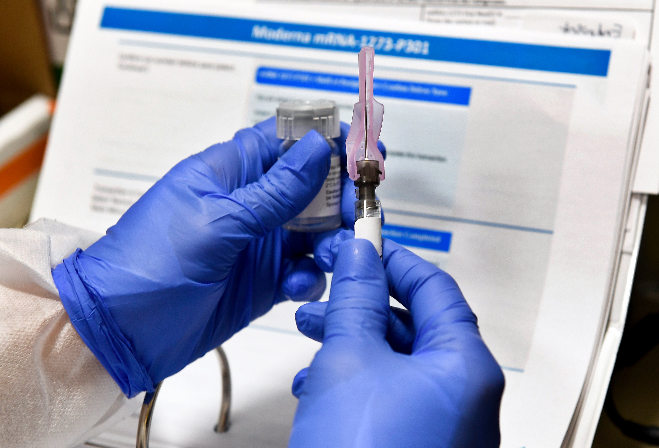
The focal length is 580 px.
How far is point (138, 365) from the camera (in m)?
0.20
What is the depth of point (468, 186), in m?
0.26
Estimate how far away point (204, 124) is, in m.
0.28
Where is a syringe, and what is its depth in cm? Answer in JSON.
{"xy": [367, 153], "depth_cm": 18.4}
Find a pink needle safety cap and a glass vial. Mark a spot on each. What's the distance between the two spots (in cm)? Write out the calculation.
Pink needle safety cap: at (365, 120), depth ~ 18.3 cm
Glass vial: at (329, 130), depth ~ 20.3 cm
Gap across the image ~ 1.1 cm
Depth gap = 20.3 - 18.3 = 2.0 cm
Straight-line distance = sqrt(gap across the image**2 + depth gap**2) = sqrt(1.1**2 + 2.0**2) = 2.3 cm
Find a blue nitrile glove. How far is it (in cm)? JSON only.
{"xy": [198, 255], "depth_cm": 19.3}
